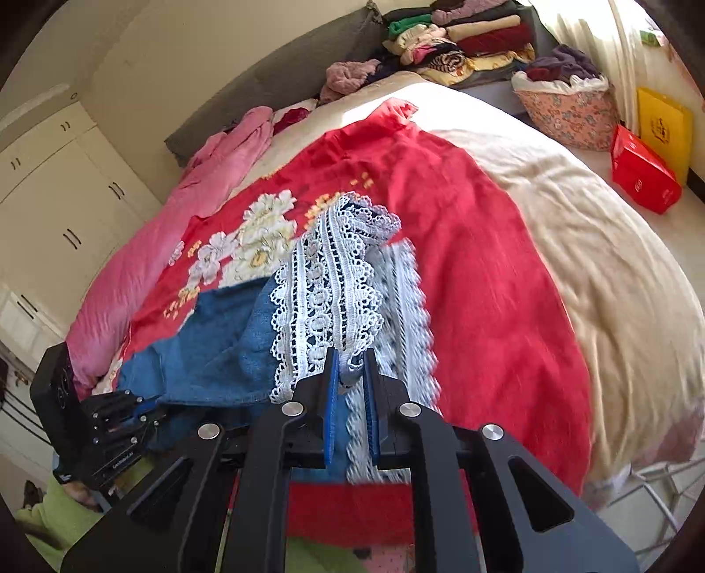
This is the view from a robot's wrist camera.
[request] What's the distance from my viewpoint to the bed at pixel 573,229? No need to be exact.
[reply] 7 inches
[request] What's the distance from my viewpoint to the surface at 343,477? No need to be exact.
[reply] 6 inches
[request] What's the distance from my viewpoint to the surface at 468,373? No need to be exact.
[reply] 6 inches
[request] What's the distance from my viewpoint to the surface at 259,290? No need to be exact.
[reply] 12 inches
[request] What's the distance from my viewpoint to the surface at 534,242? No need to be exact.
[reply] 8 inches
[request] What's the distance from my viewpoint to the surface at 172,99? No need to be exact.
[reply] 65 inches
